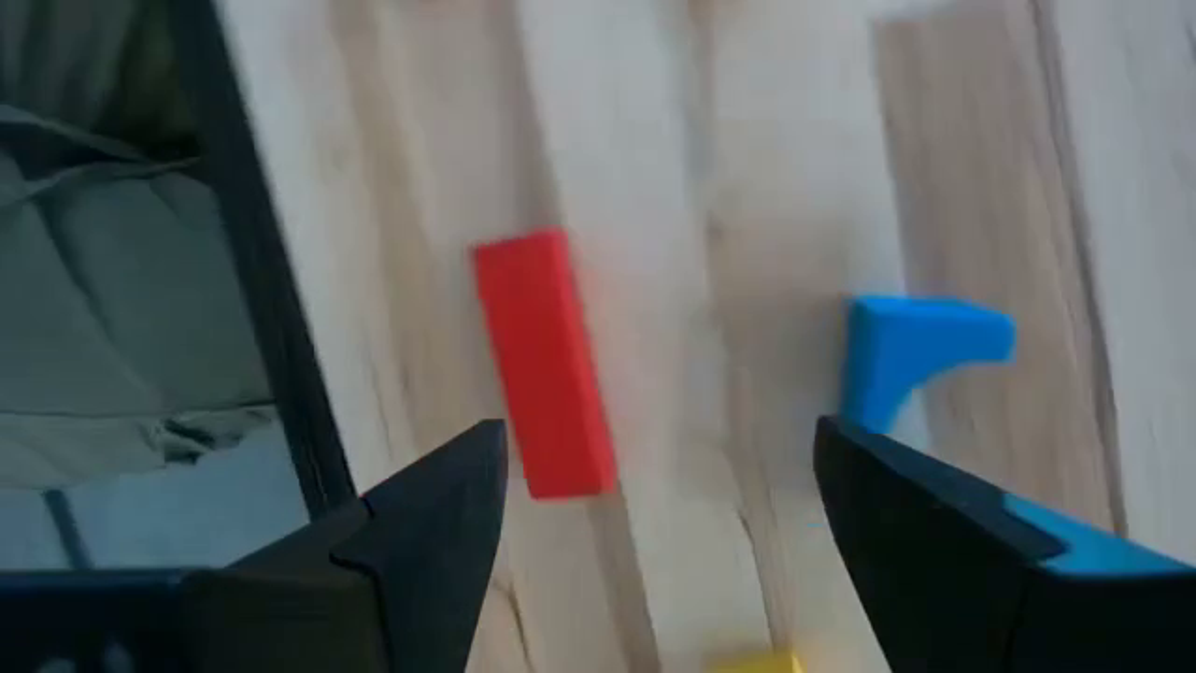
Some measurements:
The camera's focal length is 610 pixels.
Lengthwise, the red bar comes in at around 7.8 centimeters.
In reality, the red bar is 2.8 centimeters wide.
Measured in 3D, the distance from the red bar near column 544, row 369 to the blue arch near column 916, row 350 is 9.6 centimeters.
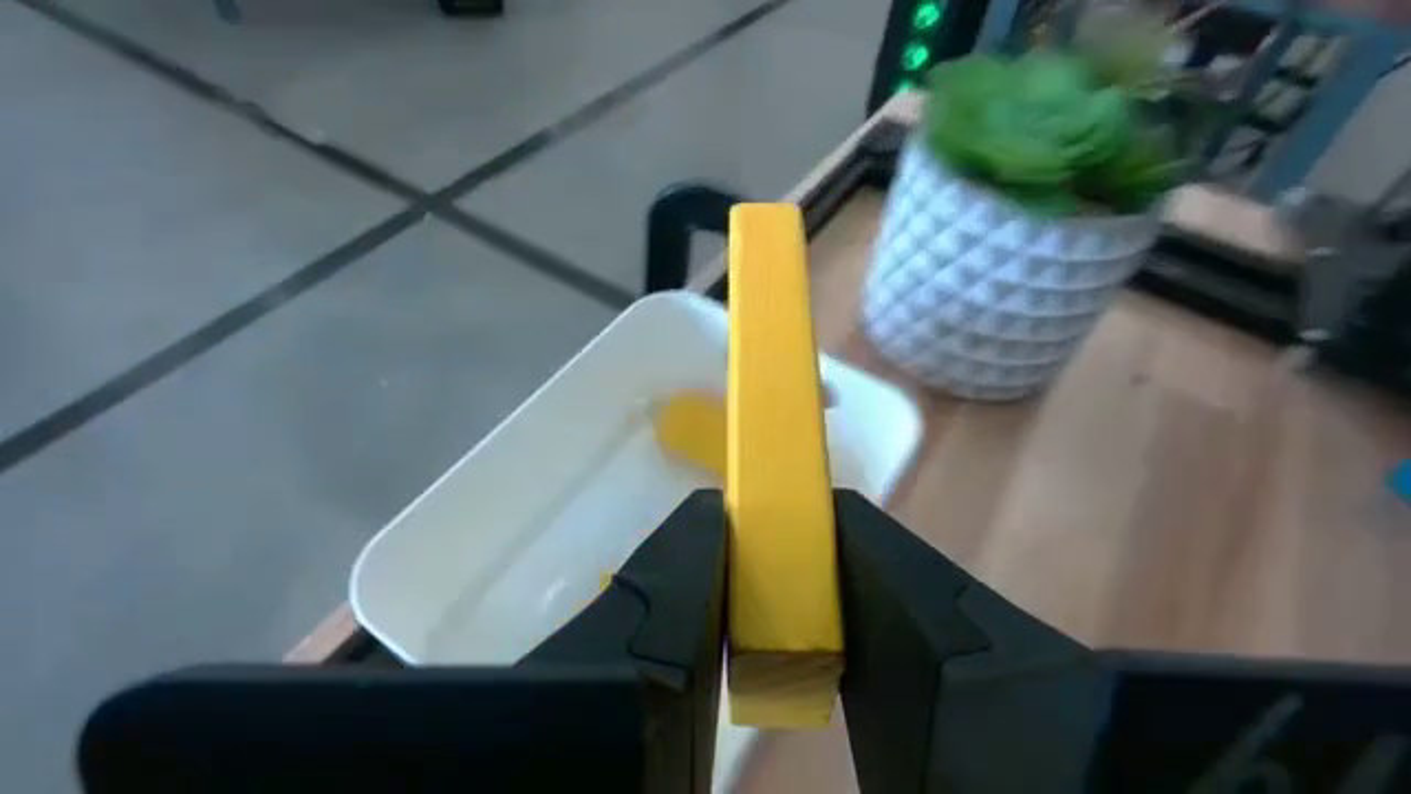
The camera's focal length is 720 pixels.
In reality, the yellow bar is 1.5 centimeters wide.
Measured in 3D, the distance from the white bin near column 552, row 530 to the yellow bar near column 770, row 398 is 25.2 centimeters.
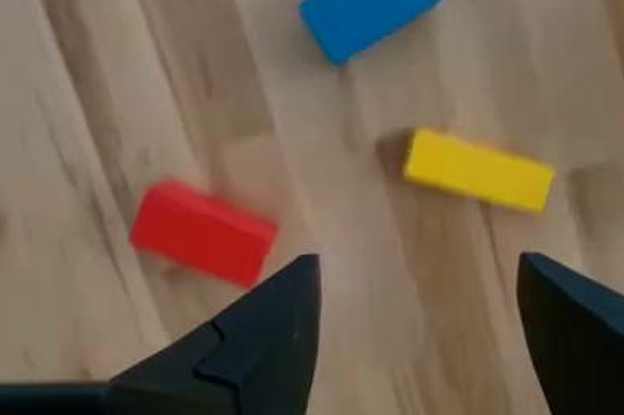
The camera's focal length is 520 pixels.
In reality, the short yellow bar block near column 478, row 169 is 2.5 centimeters wide.
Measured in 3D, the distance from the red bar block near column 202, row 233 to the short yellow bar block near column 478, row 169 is 13.3 centimeters.
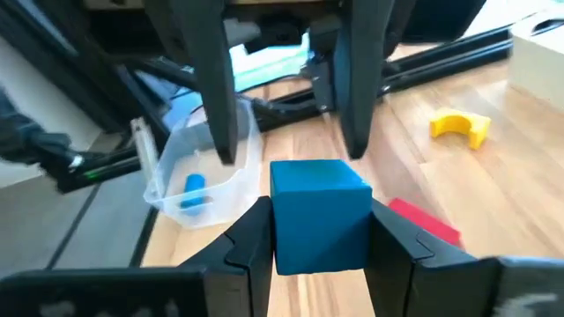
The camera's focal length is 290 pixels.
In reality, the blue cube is 3.0 centimeters wide.
